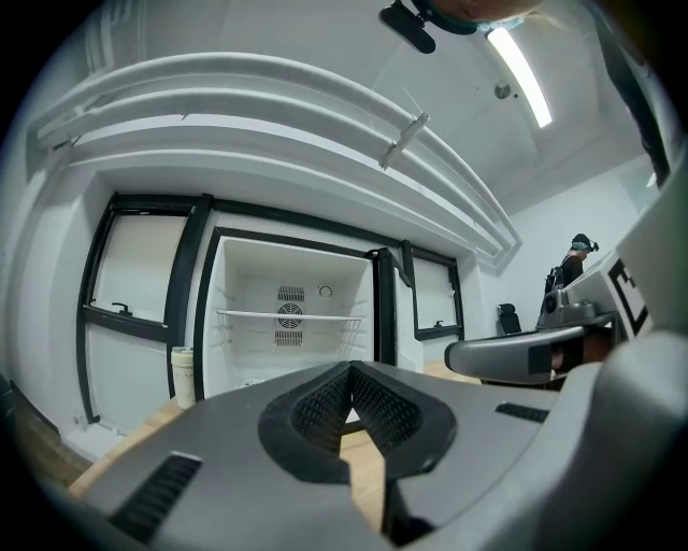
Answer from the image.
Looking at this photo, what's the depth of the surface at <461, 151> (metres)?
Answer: Approx. 1.648 metres.
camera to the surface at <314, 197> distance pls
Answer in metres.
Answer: Approx. 0.964 metres.
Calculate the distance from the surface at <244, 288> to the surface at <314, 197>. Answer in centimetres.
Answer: Approx. 75.3 centimetres.
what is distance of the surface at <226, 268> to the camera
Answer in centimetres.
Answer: Approx. 32.8 centimetres.
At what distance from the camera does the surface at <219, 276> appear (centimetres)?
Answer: Approx. 29.9 centimetres.
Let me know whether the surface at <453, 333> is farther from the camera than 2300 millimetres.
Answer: No.
